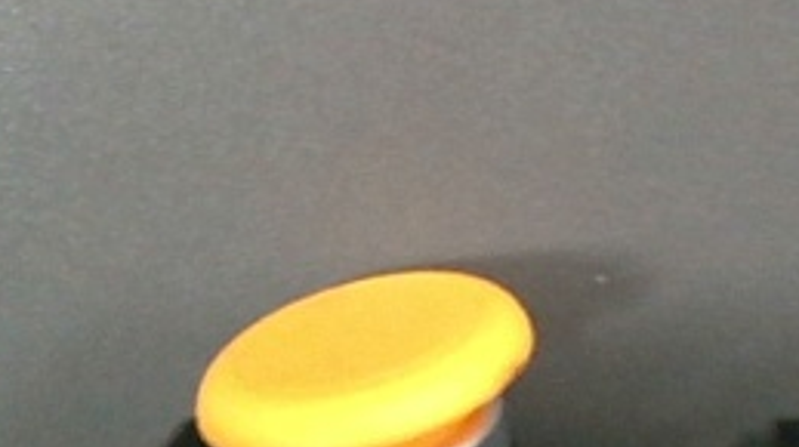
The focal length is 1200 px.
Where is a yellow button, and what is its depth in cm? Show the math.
Location: (371, 368)
Opposite edges: (198, 427), (527, 324)
Apparent span = √((527 − 198)² + (427 − 324)²) = 345 px
Actual span ≈ 3.8 cm
Depth = focal length × actual span / apparent span = 1200 × 3.8 / 345 = 13.2 cm
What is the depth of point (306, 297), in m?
0.158
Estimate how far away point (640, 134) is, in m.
0.155
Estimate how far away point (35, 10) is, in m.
0.154
